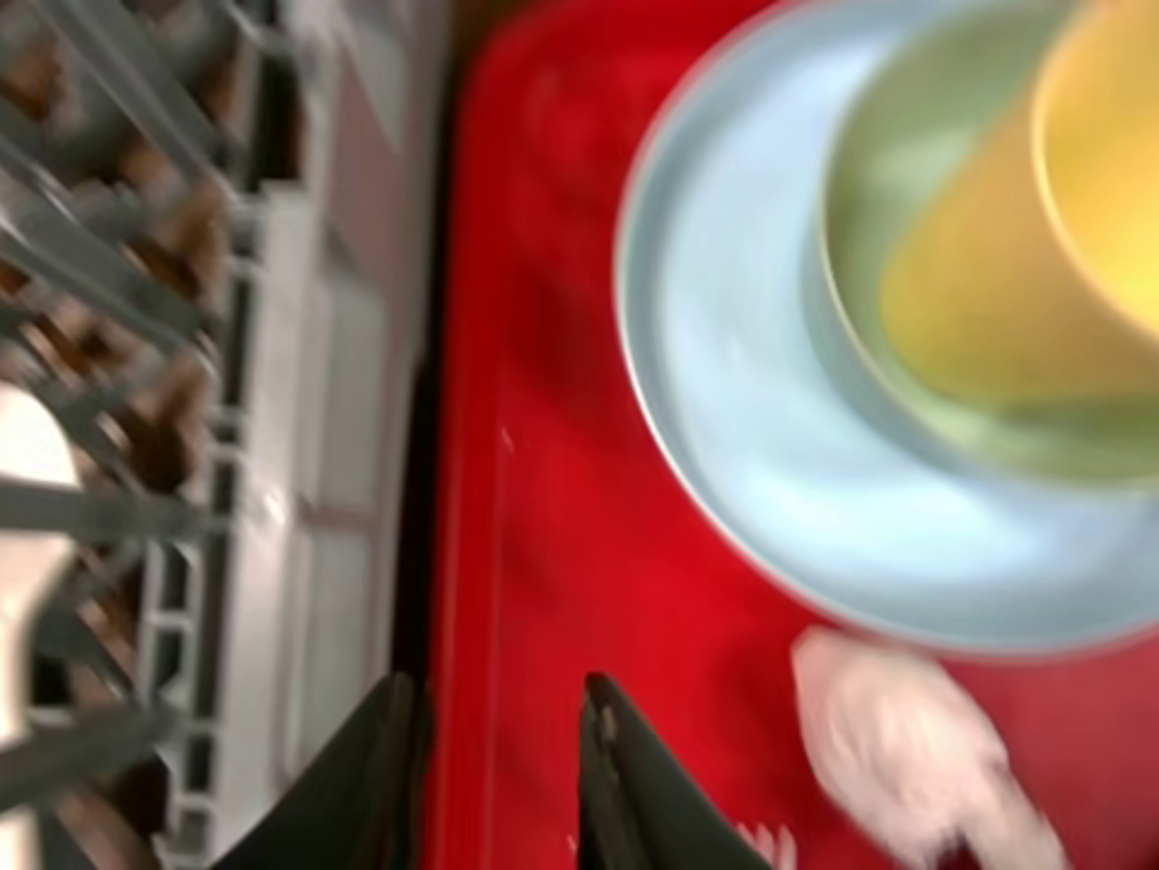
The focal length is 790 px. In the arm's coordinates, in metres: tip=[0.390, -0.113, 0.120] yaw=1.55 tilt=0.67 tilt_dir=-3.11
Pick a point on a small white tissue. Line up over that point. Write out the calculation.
Small white tissue: at (906, 752)
Spot straight below the gripper: (515, 655)
Offset right in the image: about 0.093 m
Offset up in the image: about -0.020 m
Image right, in the arm's axes = (cos(yaw), sin(yaw)) = (cos(1.55), sin(1.55)) = (0.021, 1.000)
Image up, in the arm's axes = (-sin(yaw), cos(yaw)) = (-1.000, 0.021)
Move = offset right * image right + offset up * image up = 0.093 * (0.021, 1.000) + (-0.020) * (-1.000, 0.021) = (0.022, 0.093) m
New position = tip + move = (0.390, -0.113) + (0.022, 0.093) = (0.412, -0.020) m
Distance to move = sqrt(0.022^2 + 0.093^2) = 0.096 m
Already lined up (within 0.02 m)? 0.096 >= 0.02, so no
